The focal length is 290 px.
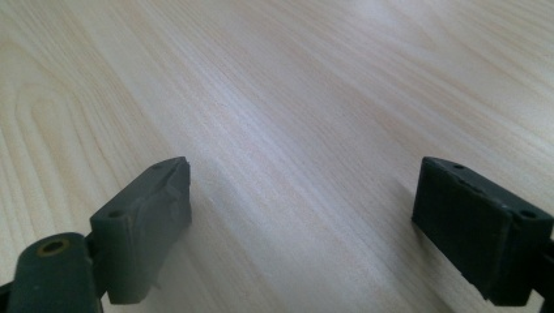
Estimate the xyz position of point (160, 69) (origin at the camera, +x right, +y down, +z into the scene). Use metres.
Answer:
(-0.057, -0.043, 0.140)

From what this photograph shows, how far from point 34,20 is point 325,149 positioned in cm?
17.6

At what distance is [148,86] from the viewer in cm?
13.5

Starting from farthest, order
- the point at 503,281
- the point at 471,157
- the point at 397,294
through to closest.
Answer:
the point at 471,157, the point at 397,294, the point at 503,281

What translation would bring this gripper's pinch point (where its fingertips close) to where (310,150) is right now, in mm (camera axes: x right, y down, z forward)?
(5, -9, 6)

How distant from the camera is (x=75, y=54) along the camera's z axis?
0.145 meters

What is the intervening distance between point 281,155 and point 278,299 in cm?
5.3

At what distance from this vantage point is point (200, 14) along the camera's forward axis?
0.160 meters

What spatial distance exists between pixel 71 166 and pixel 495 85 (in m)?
0.193

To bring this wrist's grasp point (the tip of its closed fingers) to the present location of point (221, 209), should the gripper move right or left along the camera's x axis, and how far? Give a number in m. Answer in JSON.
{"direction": "left", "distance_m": 0.029}

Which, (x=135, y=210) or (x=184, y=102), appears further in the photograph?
(x=184, y=102)

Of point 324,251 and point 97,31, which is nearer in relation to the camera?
point 324,251

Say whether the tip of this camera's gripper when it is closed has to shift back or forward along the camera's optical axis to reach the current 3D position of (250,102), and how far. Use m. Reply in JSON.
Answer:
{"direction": "forward", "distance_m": 0.018}

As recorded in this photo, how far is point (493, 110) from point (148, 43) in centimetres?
17.2

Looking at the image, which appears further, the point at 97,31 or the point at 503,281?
the point at 97,31

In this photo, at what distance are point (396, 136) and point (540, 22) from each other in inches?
4.68

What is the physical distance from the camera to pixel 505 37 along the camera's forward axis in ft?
0.494

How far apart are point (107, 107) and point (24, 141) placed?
0.036m

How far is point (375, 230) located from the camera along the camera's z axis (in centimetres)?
10.3

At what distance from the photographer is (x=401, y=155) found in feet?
0.385

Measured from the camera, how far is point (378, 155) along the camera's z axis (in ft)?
0.385

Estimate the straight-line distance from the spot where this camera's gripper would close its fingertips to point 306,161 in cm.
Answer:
0.7

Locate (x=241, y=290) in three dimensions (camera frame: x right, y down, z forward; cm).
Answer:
(-1.2, 4.4, 9.4)

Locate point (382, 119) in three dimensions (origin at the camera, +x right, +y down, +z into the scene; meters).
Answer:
(0.047, -0.016, 0.126)

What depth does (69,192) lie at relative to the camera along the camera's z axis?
0.110 m

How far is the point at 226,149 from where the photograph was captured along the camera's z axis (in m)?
0.119

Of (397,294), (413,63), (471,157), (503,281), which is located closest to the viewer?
(503,281)
